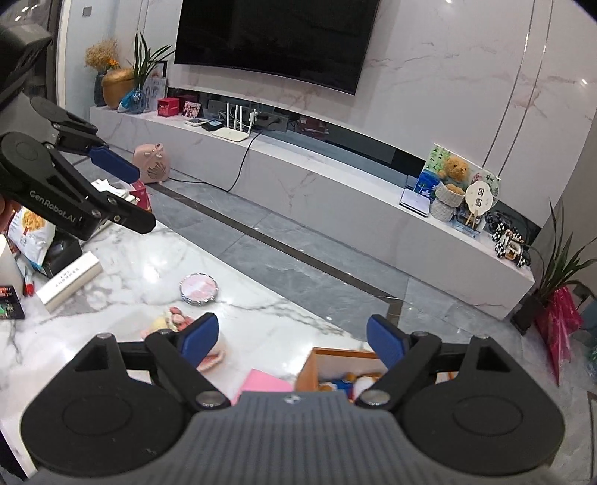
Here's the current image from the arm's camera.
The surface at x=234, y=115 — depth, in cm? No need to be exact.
around 147 cm
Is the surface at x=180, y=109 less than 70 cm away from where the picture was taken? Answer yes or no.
no
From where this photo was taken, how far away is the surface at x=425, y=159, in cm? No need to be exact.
around 123 cm
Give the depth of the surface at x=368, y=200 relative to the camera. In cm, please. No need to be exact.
around 122 cm
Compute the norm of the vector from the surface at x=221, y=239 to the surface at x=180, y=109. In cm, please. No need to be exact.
around 116 cm
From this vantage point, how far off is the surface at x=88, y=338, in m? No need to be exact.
around 0.37 m
